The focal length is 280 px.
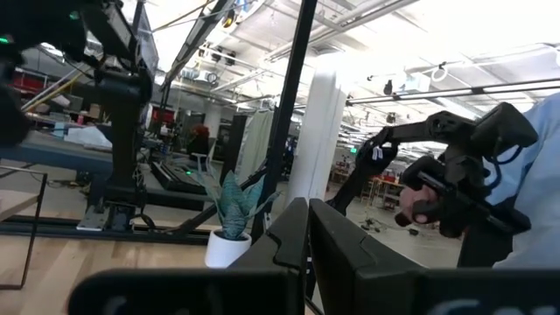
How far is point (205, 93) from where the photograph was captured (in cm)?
470.5

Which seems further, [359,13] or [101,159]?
[359,13]

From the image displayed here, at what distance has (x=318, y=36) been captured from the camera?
3547mm

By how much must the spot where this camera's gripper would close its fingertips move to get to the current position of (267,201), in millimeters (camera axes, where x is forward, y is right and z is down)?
(564, -46, 79)

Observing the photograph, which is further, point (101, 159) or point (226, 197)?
point (101, 159)

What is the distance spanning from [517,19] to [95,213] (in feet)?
12.610

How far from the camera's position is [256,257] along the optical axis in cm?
6.1

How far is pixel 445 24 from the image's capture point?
3.111 meters

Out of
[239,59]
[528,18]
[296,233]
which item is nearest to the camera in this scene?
[296,233]

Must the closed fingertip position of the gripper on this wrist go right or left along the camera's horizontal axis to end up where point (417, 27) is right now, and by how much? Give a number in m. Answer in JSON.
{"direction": "right", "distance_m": 1.568}

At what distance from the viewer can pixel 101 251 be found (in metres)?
0.564

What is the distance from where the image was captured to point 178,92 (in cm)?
461.1

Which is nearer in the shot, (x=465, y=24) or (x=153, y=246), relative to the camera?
(x=153, y=246)

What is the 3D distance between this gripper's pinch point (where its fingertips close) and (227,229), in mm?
543

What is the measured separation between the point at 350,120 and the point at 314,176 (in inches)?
68.42

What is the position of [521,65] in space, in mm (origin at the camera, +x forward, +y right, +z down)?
(3451, 2950, -1173)

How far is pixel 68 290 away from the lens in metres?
0.433

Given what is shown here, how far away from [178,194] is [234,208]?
0.438 meters

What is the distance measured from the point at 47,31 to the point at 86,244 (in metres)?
0.484

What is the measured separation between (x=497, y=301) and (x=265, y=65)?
4971 mm

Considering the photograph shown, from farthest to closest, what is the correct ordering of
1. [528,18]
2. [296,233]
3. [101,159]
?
1. [528,18]
2. [101,159]
3. [296,233]

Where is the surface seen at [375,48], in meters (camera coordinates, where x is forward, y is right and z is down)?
(3.894, 1.290, -1.545)

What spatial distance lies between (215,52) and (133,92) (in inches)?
178.97

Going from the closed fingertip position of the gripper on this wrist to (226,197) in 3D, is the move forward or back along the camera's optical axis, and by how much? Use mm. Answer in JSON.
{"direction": "forward", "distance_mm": 483}

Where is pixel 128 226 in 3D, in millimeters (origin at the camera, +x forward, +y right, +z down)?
(662, -363, 155)

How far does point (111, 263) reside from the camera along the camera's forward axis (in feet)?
1.748

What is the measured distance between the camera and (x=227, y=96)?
4.779 metres
